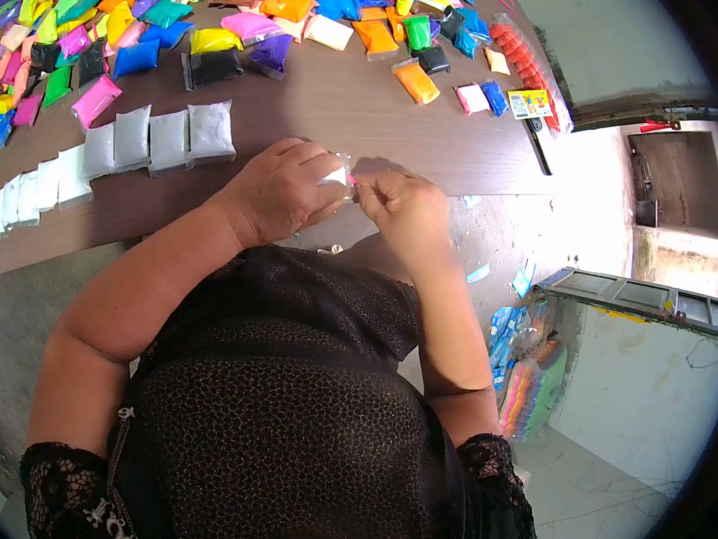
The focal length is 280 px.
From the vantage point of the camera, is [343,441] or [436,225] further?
[436,225]

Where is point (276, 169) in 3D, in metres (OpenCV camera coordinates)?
(-0.072, -0.089, 0.228)

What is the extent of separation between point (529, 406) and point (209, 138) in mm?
2037

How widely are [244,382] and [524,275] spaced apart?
167.7cm

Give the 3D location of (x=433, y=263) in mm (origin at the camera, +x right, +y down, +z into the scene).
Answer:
(75, -6, 269)

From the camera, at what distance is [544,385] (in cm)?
135.6

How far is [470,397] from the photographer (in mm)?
283

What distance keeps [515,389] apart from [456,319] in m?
1.727

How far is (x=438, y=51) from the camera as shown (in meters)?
0.315

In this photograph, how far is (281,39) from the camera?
23.0 cm

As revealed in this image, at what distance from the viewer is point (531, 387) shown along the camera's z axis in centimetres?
140.9

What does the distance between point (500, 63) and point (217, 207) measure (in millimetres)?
563

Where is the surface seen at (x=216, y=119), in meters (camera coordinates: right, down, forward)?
(-0.142, -0.154, 0.225)

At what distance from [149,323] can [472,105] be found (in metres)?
0.509

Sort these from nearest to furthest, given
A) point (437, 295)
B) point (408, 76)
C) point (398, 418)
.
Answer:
point (398, 418)
point (437, 295)
point (408, 76)

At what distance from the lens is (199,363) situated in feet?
0.564

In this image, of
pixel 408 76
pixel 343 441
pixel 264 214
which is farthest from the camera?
pixel 408 76

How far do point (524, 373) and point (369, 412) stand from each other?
68.92 inches

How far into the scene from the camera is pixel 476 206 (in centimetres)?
123.7

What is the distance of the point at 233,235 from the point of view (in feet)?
0.766

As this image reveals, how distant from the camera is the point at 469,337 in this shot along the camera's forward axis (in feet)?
0.980

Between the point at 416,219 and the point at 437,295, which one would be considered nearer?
the point at 416,219

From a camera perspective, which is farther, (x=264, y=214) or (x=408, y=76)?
(x=408, y=76)
